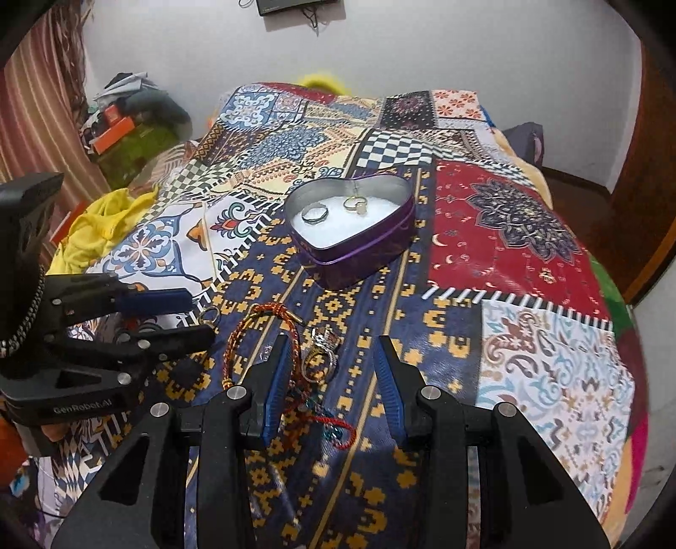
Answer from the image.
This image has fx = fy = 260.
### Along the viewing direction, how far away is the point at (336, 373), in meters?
0.133 meters.

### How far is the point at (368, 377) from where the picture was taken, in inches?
4.9 inches.

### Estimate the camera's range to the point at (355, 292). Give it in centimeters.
16.4 centimeters.

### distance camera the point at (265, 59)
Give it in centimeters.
99.9 centimeters.

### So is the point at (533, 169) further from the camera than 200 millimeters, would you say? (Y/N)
Y.

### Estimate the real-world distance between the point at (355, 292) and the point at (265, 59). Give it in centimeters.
149.7 centimeters.

